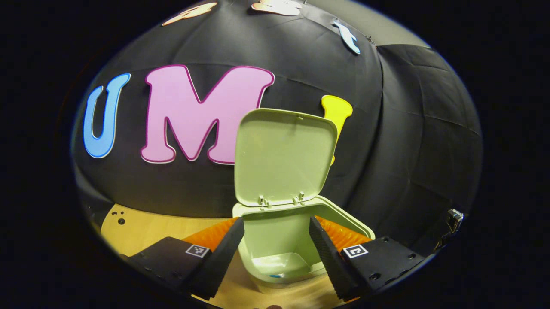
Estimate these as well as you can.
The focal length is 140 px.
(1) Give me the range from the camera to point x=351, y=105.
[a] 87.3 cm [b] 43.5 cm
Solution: [b]
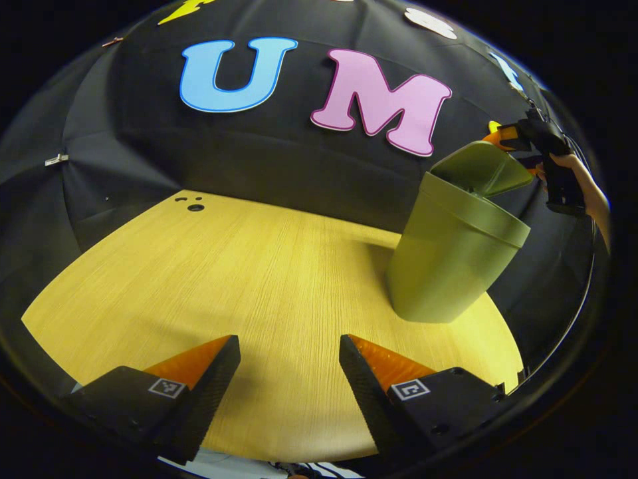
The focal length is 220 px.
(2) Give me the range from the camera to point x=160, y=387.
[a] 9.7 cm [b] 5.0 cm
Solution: [b]
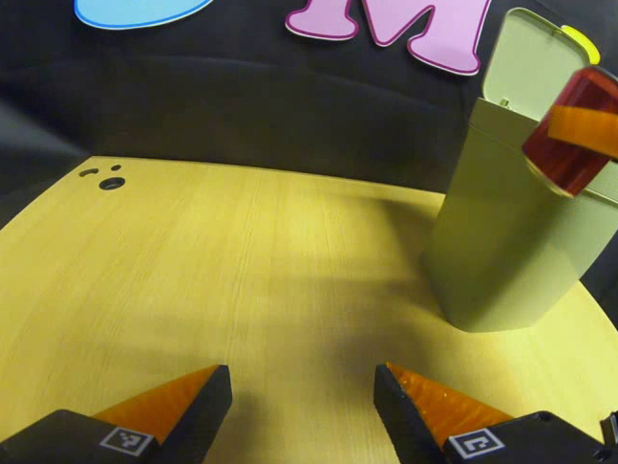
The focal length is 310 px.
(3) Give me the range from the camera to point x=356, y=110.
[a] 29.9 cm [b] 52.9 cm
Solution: [b]
